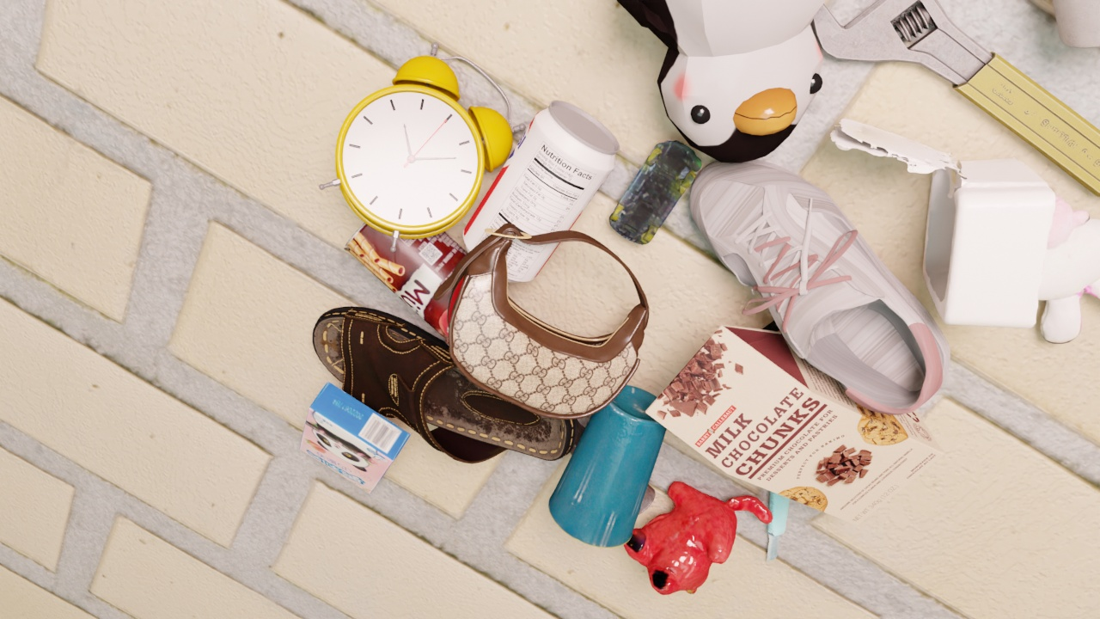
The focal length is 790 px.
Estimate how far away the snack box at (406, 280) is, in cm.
66.1
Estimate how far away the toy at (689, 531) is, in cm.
74.2
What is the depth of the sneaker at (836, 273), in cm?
55.9
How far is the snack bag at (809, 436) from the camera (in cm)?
61.5
